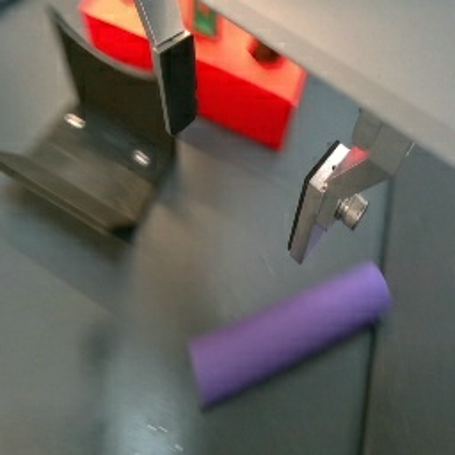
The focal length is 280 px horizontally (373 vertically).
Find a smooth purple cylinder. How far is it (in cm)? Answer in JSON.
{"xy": [228, 361], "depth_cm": 17.2}
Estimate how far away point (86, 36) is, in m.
0.347
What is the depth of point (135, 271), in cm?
22.4
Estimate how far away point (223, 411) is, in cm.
18.9
